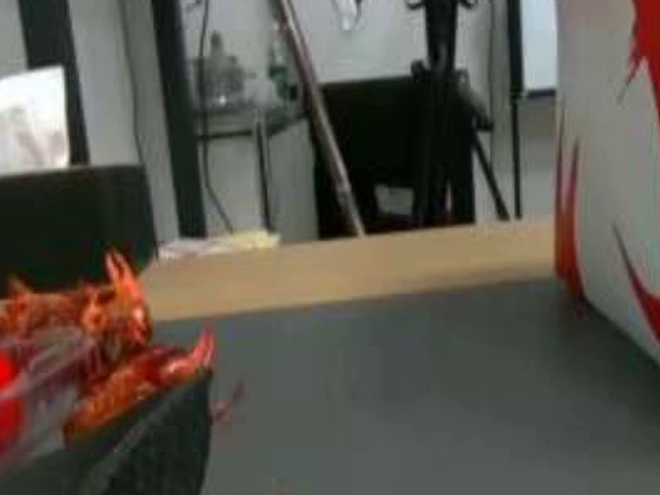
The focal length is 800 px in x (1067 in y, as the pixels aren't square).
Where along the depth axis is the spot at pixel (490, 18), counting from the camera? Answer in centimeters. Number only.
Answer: 267
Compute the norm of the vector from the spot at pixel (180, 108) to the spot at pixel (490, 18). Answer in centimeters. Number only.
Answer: 147
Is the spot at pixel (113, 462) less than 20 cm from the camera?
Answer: yes
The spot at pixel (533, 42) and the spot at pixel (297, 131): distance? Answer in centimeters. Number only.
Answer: 79
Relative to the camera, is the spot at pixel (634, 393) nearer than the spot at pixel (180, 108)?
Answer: yes
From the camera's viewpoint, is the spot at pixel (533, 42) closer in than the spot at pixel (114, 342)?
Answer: no
